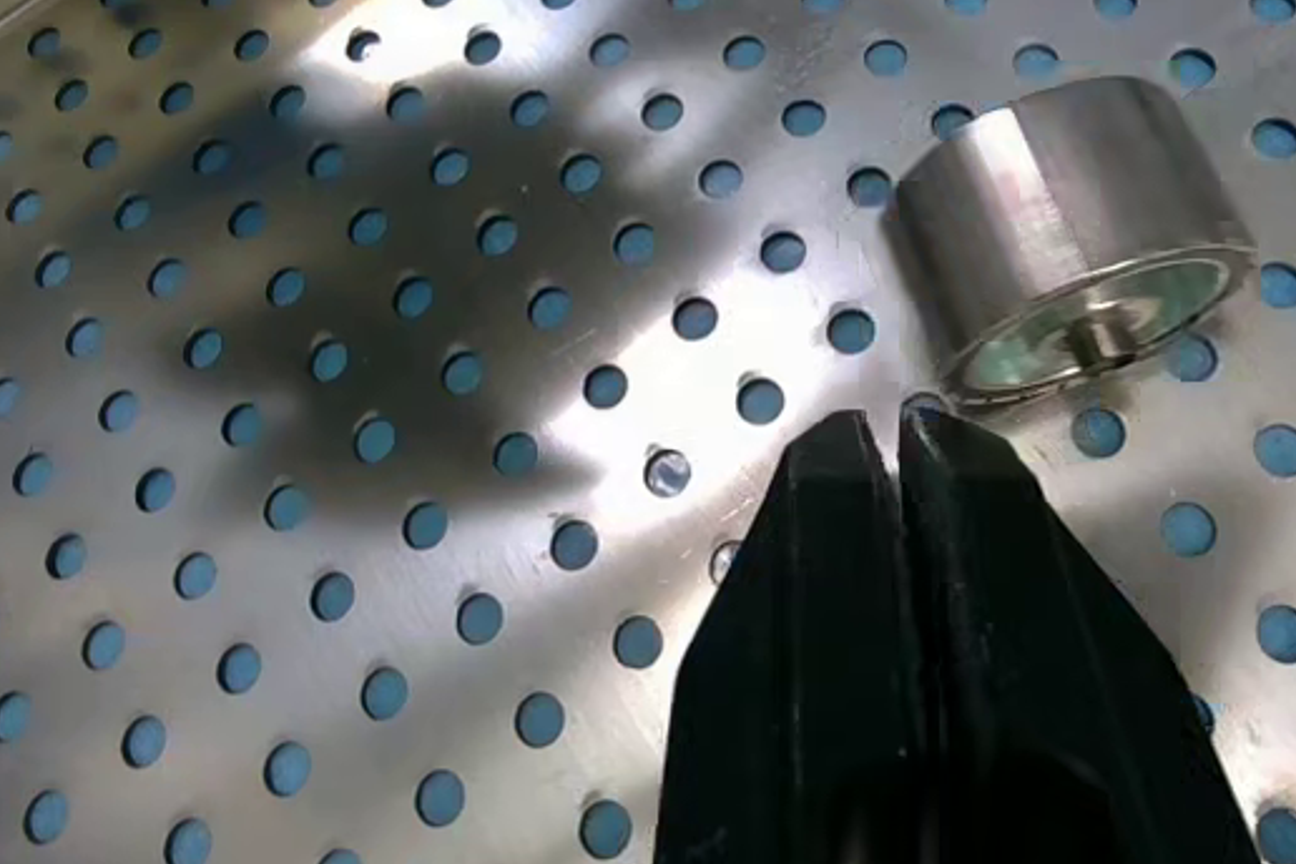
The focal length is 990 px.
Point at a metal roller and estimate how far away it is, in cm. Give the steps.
Pixel: (1071, 229)
Edges: (916, 284), (1218, 183)
Size in pixels = sqrt((1218 - 916)^2 + (284 - 183)^2) = 318 px
True size: about 3.3 cm
Distance from the camera = focal length * true size / size in pixels = 990 * 3.3 / 318 = 10.3 cm
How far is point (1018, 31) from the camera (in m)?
0.14
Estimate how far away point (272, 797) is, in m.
0.12
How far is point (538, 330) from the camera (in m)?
0.14
